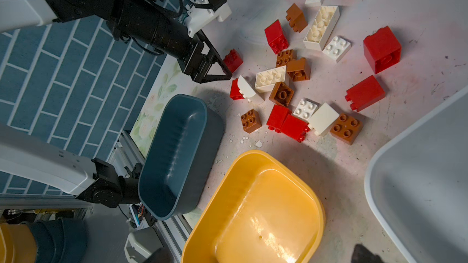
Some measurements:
**Suppose the picture were reflected as in a mirror. Where would the gripper sit relative to the small white lego at (339, 46), left or right?**
Right

**Does a rightward nudge carry the small white lego at (339, 46) away from the centre or toward the centre of the image?**
Away from the centre

**If a tool sits on the left side of the brown brick at (282, 93) in the camera's view and pushes it sideways, will the brown brick at (282, 93) move away from the gripper?**
Yes

